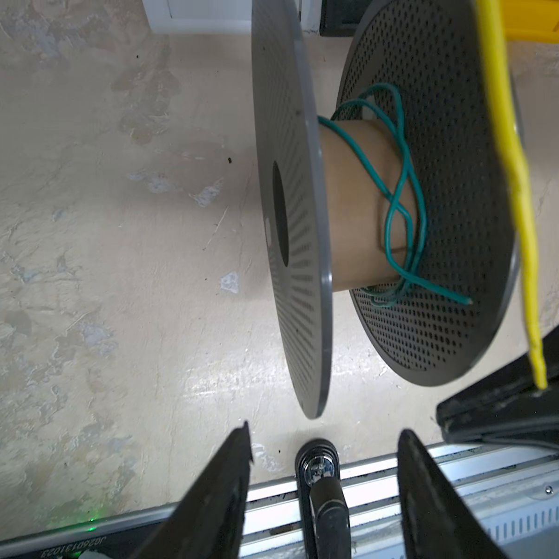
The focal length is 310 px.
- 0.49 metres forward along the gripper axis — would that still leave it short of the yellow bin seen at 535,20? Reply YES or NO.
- NO
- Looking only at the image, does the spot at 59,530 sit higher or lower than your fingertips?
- lower
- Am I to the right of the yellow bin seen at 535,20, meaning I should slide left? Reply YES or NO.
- NO
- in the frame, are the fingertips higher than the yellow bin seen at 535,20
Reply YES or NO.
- NO
